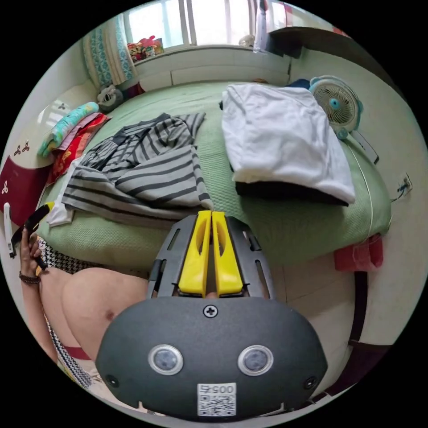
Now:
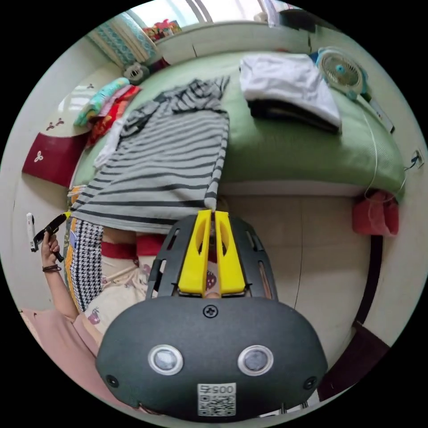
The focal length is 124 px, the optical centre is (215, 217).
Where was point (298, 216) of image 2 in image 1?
[280, 272]
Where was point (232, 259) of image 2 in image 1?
moved
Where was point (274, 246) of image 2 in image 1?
hidden
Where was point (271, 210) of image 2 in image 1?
hidden
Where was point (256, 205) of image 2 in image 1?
hidden
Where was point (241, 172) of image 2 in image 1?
hidden
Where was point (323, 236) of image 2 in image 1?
[307, 285]
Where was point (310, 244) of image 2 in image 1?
[294, 296]
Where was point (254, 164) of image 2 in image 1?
hidden
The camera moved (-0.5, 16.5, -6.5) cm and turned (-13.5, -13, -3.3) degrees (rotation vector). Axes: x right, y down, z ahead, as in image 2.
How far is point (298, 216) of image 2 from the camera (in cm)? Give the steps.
In image 1: (280, 272)
Lens distortion: too large to triangulate
Depth ≈ 54.3 cm
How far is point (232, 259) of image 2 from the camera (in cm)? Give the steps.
In image 1: it moved, so can't triangulate
Depth ≈ 7.4 cm
